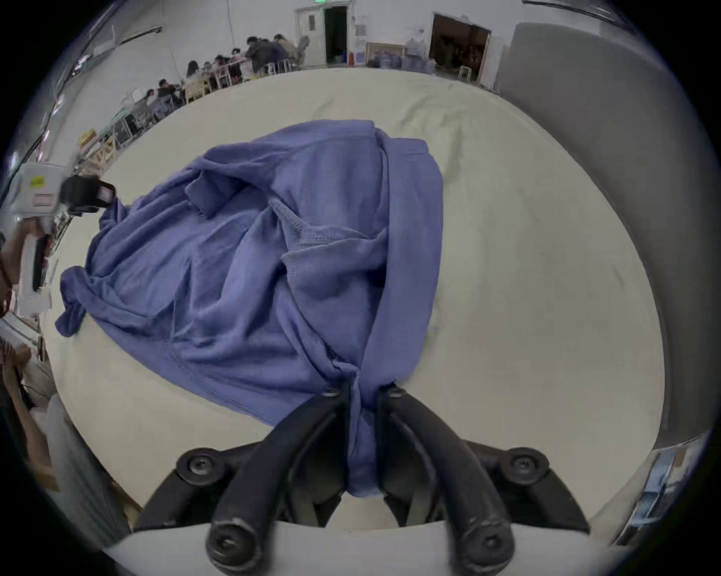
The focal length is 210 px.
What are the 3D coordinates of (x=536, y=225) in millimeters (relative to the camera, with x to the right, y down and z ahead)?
(193, -69, 174)

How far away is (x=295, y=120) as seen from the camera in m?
0.272

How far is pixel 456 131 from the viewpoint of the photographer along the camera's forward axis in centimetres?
26.4

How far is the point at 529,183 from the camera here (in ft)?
0.695

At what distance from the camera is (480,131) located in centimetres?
28.0

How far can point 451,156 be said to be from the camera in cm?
22.1

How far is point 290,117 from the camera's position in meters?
0.280

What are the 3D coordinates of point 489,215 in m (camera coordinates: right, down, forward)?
(0.127, -0.071, 0.177)

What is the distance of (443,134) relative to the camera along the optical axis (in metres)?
0.254

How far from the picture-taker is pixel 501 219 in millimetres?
175

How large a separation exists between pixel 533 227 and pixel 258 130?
0.414 metres

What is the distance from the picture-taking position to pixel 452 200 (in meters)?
0.186

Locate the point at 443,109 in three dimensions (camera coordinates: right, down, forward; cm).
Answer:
(17.6, -37.8, 32.3)
